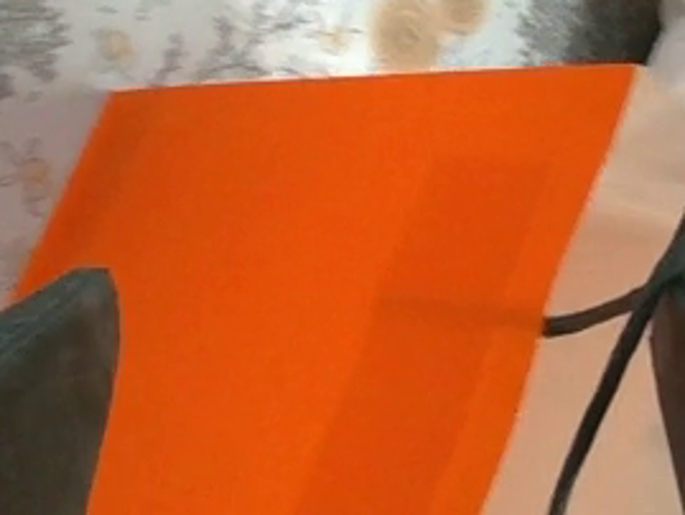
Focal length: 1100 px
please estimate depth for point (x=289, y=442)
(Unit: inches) 11 in.
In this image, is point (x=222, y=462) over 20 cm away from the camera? Yes.
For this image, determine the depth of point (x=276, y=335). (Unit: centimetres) 30 cm.
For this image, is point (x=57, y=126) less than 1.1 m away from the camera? Yes.
